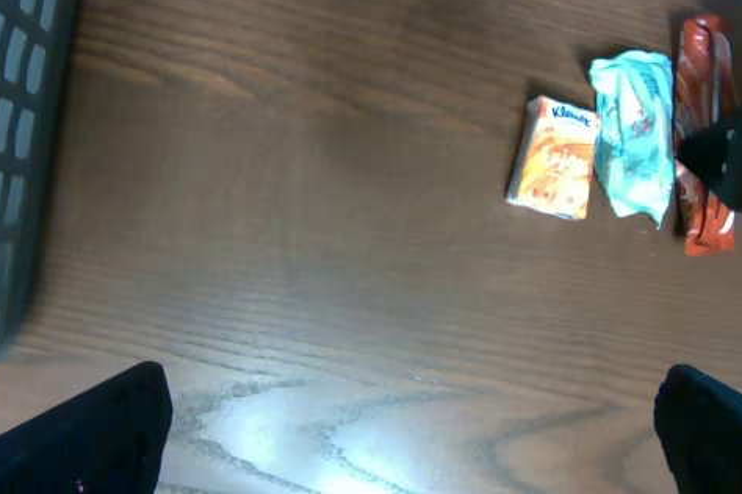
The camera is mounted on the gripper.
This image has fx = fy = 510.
[request] How far ahead of the fingertips, along the gripper's axis, is the red wrapper?
[A] 5.6 inches
[B] 11.5 inches
[C] 2.8 inches
[reply] [B] 11.5 inches
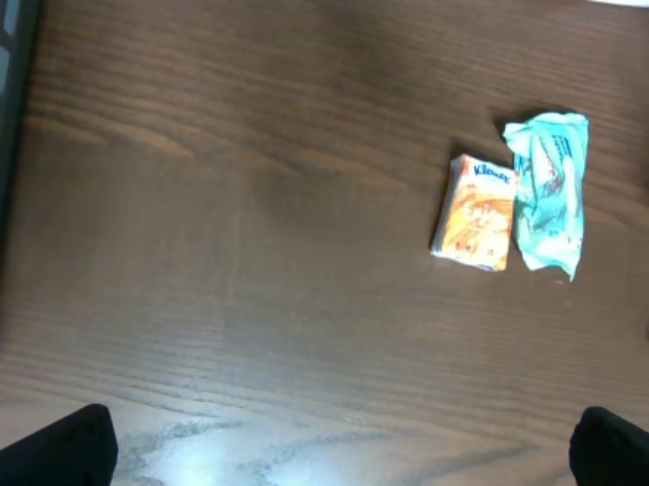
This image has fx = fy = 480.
[request] How far ahead of the fingertips, along the gripper's axis, is the green packet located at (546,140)?
[A] 6.4 inches
[B] 10.6 inches
[C] 17.5 inches
[reply] [B] 10.6 inches
